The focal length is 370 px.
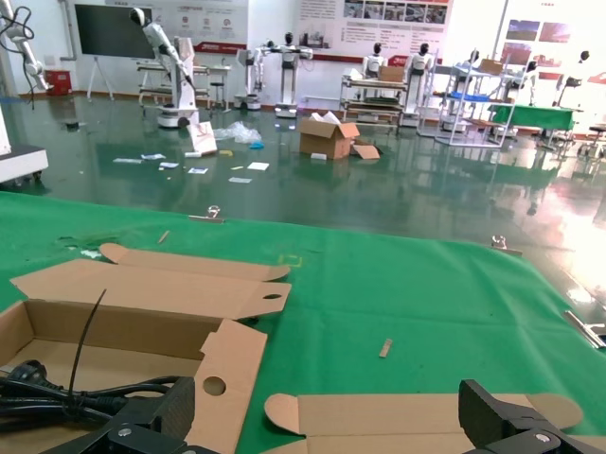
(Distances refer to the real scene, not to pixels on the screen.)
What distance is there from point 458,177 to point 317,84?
273.0cm

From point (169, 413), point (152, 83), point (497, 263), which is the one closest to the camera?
point (169, 413)

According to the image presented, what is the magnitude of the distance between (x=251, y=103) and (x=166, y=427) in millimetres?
5923

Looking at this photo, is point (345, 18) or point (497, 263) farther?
point (345, 18)

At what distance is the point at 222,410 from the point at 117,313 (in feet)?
0.596

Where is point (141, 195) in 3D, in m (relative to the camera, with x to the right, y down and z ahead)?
(-1.252, -0.262, 2.831)

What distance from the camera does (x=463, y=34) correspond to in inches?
197.51

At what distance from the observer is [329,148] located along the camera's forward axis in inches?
158.97

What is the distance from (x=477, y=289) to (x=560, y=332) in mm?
120

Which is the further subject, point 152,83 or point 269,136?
point 152,83

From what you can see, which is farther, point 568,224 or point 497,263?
point 568,224

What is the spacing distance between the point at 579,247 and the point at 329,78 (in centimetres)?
403.6

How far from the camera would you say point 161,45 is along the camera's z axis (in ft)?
13.374

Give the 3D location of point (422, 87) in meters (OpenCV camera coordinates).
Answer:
(1.641, -1.983, 5.147)

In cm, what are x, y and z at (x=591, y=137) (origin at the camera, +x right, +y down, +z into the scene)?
(381.0, -122.5, 488.0)

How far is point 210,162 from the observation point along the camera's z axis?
3.679 meters

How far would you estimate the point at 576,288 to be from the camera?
6.577 ft

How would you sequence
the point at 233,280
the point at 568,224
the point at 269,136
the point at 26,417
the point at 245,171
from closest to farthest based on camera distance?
the point at 26,417, the point at 233,280, the point at 568,224, the point at 245,171, the point at 269,136

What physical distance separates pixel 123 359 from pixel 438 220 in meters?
2.680

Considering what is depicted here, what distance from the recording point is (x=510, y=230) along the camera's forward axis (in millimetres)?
2684

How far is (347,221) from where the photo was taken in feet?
8.765

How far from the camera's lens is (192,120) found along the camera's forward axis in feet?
14.593

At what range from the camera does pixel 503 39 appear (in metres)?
4.906
